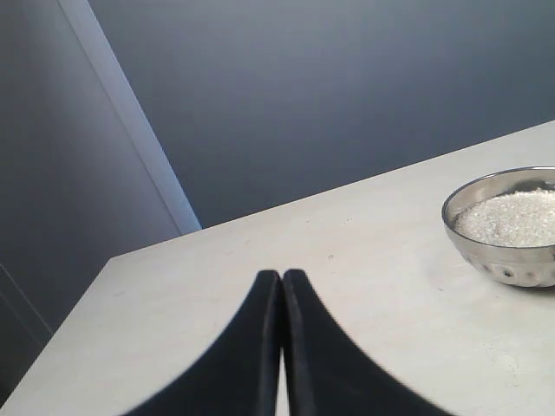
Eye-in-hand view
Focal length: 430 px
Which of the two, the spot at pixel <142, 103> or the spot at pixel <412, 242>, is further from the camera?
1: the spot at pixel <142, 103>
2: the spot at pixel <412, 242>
1

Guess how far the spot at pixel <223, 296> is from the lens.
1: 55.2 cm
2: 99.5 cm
1

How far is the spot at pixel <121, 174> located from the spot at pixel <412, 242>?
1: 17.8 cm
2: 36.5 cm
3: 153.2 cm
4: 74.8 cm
4

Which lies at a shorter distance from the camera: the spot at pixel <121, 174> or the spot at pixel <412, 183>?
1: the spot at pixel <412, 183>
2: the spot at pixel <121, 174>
1

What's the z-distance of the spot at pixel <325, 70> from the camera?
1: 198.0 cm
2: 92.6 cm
2

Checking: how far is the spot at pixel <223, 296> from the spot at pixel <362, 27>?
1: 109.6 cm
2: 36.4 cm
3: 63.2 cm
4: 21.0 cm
3

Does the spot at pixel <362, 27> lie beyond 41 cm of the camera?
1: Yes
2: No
1

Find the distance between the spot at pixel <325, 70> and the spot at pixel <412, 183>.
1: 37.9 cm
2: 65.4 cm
1

